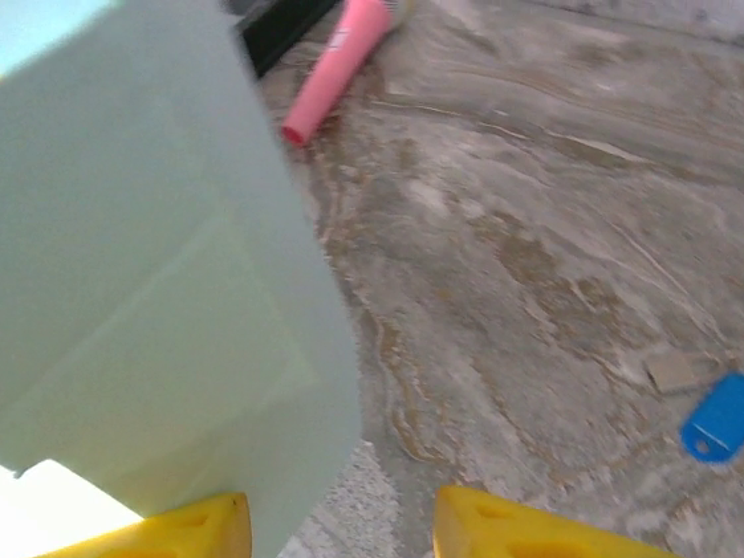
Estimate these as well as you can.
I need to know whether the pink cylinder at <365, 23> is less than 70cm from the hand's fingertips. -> yes
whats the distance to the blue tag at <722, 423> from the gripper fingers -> about 223mm
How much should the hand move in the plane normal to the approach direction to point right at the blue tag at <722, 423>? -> right: 175mm / down: 70mm
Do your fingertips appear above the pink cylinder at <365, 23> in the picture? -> no
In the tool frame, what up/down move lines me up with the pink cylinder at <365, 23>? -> up: 109mm
